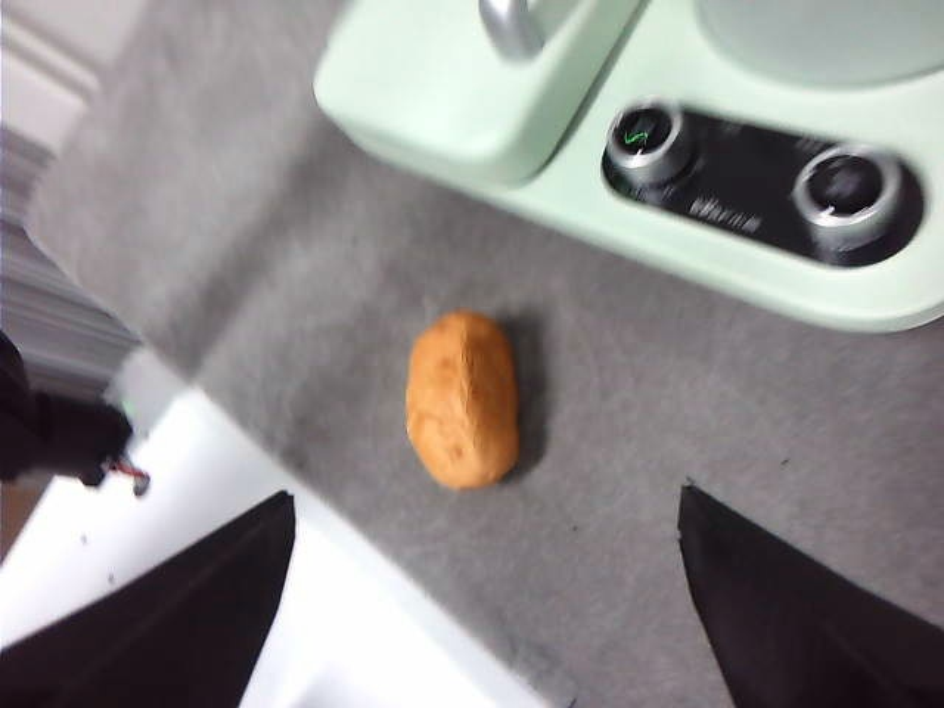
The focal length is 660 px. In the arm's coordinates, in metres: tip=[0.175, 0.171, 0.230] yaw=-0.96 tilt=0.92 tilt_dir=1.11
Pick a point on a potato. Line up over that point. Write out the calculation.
Potato: pixel (465, 400)
Where the gripper would land: (739, 585)
Error right in the image ≈ -0.106 m
Error up in the image ≈ 0.085 m
Image right, in the arm's axes = (cos(yaw), sin(yaw)) = (cos(-0.96), sin(-0.96)) = (0.574, -0.819)
Image up, in the arm's axes = (-sin(yaw), cos(yaw)) = (0.819, 0.574)
Move = error right · image right + error up · image up = -0.106 · (0.574, -0.819) + 0.085 · (0.819, 0.574) = (0.009, 0.136) m
Goal = tip + move = (0.175, 0.171) + (0.009, 0.136) = (0.184, 0.307) m
Distance to move = √(0.009² + 0.136²) = 0.136 m
Lined up before moving (within 0.02 m)? 0.136 ≥ 0.02, so no
